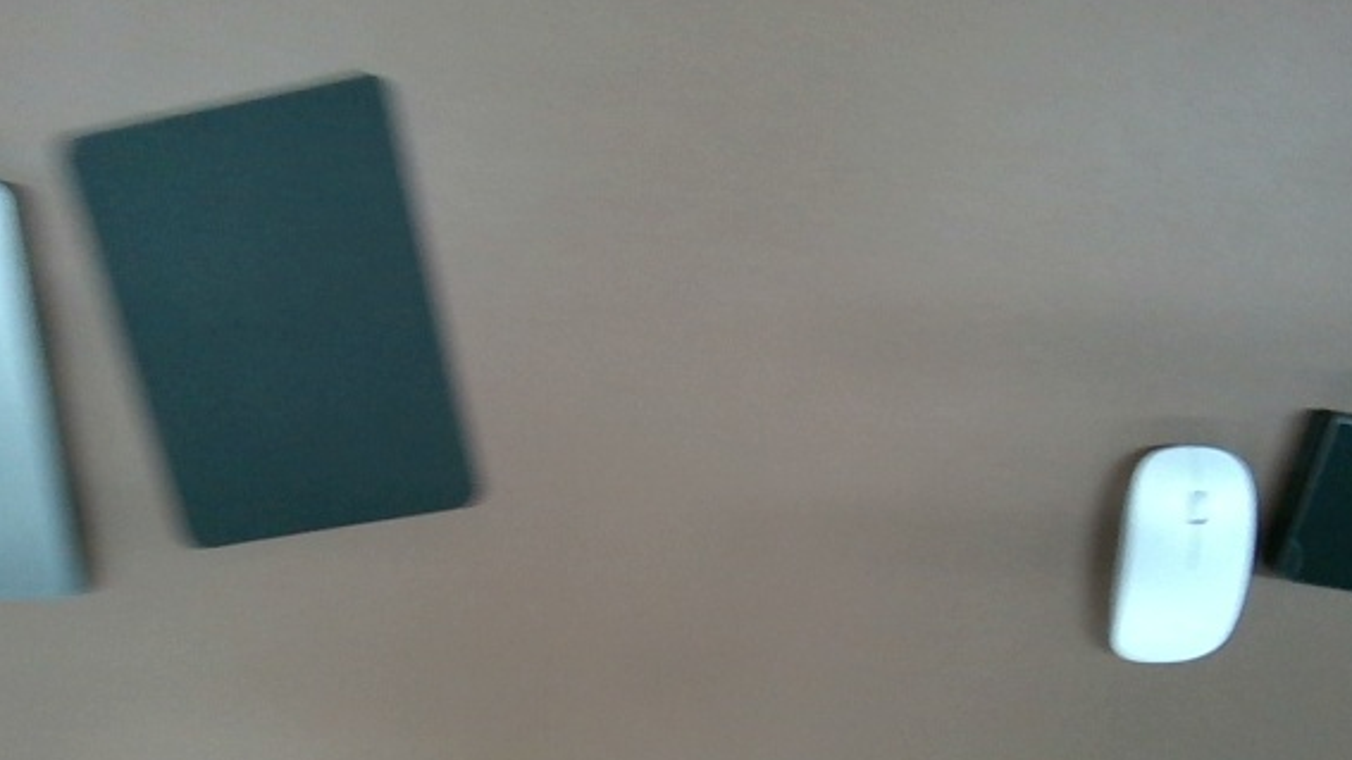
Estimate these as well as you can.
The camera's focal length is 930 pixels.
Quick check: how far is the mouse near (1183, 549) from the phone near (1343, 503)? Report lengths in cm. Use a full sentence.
Going straight from the mouse near (1183, 549) to the phone near (1343, 503) covers 8.2 cm.
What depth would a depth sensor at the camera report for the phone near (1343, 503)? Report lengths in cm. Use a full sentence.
Relative to the camera, the phone near (1343, 503) sits at a depth of 44.3 cm.
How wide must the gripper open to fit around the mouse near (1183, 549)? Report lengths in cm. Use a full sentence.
To grasp the mouse near (1183, 549), the gripper must open about 6.4 cm.
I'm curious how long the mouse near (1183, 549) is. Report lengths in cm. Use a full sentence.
The physical length of the mouse near (1183, 549) comes to roughly 11.2 cm.
